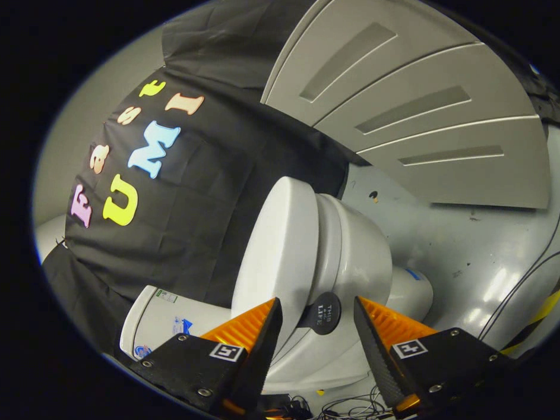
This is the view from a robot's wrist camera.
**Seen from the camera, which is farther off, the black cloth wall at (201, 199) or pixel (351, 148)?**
I'd go with the black cloth wall at (201, 199).

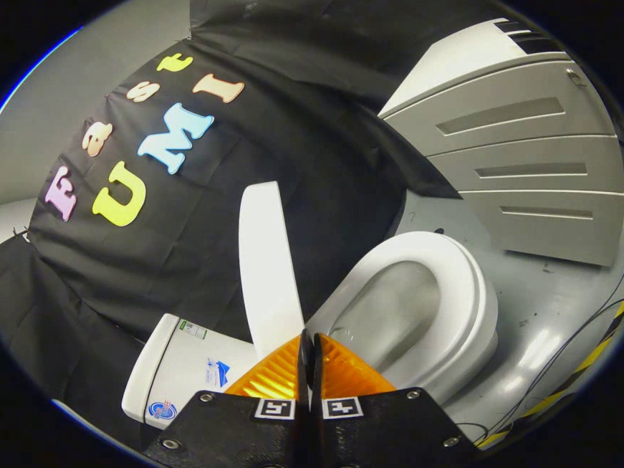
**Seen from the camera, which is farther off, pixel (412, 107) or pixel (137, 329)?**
I'd go with pixel (137, 329).

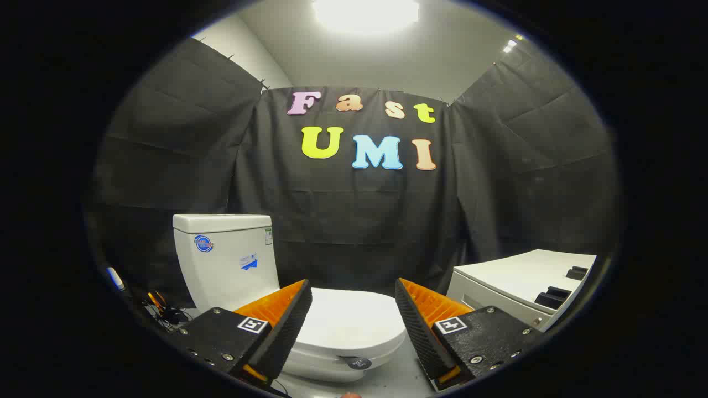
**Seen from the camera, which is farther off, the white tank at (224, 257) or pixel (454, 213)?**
I'd go with pixel (454, 213).

